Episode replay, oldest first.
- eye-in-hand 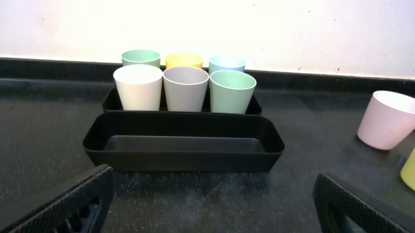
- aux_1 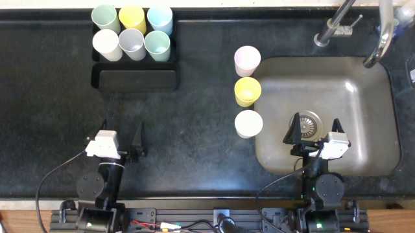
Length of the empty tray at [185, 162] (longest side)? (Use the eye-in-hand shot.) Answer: Somewhere around 10.7 inches.
